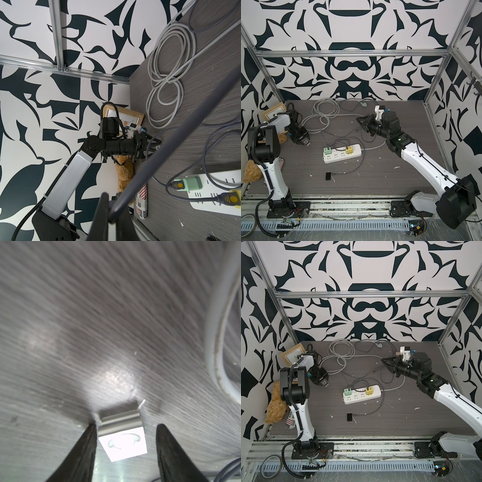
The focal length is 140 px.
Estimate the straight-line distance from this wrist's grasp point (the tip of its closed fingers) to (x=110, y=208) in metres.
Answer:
0.02

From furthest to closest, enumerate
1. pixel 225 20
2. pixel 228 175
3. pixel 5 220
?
pixel 5 220 > pixel 225 20 > pixel 228 175

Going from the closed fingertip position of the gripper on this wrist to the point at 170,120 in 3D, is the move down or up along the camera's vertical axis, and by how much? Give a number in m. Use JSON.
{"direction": "up", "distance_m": 0.051}

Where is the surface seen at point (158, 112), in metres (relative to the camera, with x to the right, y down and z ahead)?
(0.147, -0.030, 0.542)

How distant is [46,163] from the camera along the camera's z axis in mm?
634

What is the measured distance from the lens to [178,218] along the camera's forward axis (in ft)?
1.39

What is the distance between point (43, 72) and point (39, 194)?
568 millimetres

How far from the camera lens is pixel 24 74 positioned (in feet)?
2.20

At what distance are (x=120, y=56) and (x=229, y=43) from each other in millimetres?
452

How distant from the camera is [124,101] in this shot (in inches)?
33.73

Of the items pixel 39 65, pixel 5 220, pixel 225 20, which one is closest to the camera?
pixel 225 20

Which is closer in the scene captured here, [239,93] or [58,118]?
[239,93]

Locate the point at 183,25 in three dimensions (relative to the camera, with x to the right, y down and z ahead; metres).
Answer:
(0.193, -0.274, 0.431)

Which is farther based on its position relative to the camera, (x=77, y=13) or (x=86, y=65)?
(x=86, y=65)

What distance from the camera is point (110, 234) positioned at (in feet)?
0.21

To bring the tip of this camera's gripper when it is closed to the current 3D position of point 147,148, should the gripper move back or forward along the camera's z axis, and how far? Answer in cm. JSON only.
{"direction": "forward", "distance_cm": 33.8}

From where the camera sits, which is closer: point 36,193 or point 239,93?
point 239,93

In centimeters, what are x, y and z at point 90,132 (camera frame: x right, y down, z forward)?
(-16.8, 6.5, 74.4)

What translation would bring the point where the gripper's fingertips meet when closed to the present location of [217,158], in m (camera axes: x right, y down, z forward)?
(0.230, 0.032, 0.232)

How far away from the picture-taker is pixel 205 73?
36.4 centimetres

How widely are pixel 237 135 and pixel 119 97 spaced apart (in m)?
0.63

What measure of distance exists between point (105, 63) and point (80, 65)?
0.14 m

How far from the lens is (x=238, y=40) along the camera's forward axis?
302 mm

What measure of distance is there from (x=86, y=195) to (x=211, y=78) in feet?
2.27

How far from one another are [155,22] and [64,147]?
644 mm

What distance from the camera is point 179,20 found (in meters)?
0.46

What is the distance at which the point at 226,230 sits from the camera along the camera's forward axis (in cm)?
30.4
